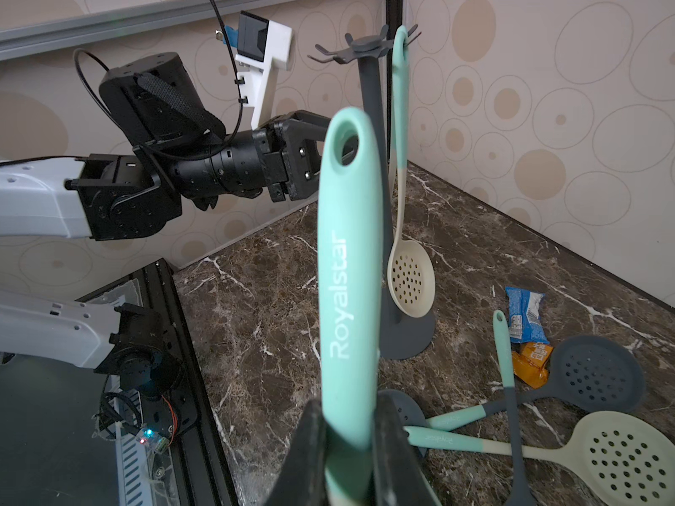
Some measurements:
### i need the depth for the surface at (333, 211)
8.2 cm

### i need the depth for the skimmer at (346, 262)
8.2 cm

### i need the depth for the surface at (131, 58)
49.9 cm

